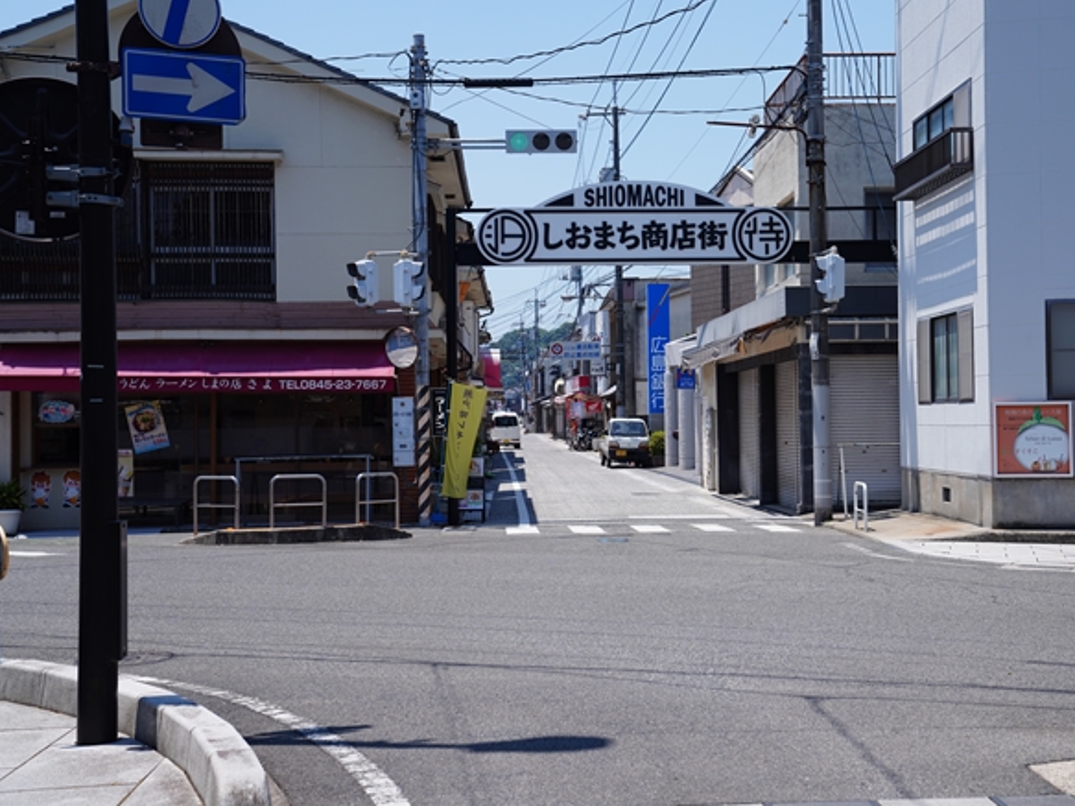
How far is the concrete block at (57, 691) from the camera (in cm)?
755.1
